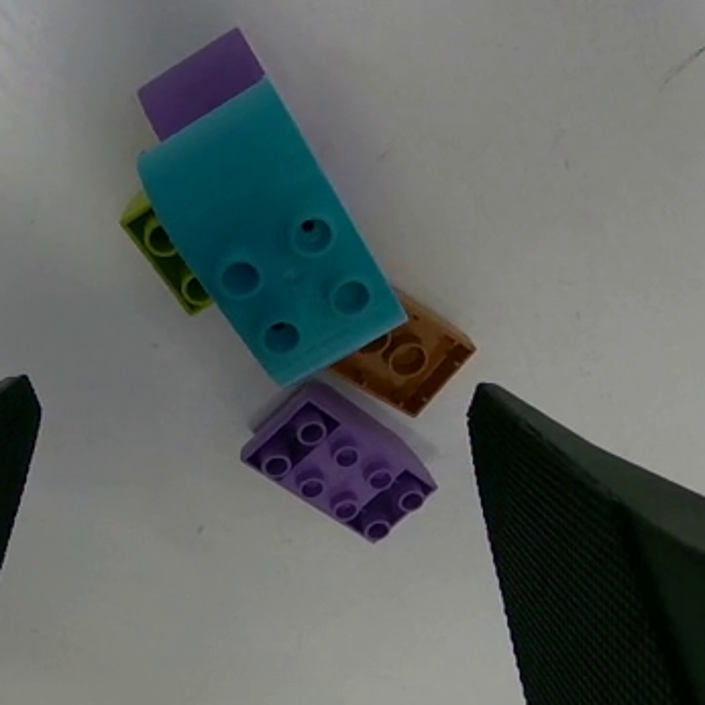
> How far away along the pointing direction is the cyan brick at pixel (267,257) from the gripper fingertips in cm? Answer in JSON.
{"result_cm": 2.2}
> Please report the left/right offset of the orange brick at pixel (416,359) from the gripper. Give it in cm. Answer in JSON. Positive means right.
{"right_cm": 4.9}
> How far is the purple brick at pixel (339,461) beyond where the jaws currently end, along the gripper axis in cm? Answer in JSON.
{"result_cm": 4.1}
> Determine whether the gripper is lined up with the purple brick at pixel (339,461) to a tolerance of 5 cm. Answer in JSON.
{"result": false}
